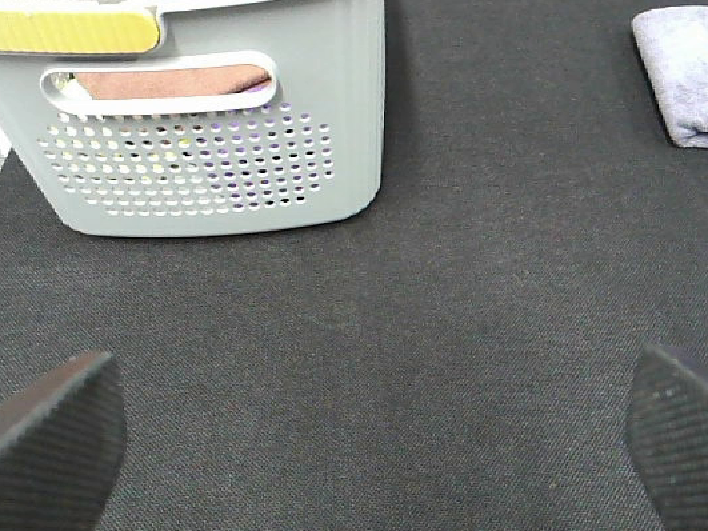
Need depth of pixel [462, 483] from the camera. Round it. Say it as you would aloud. Fourteen inches.
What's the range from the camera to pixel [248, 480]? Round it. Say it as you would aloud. Fourteen inches.
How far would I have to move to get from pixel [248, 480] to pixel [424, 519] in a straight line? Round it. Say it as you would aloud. Four inches.
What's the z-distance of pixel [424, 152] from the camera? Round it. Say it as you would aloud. Nineteen inches.
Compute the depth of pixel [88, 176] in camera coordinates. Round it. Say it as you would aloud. Sixteen inches.
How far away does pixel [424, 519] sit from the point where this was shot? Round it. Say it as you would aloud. Thirteen inches.
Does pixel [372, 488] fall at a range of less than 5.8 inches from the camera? No.
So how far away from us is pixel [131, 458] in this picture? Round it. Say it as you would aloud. Fourteen inches.
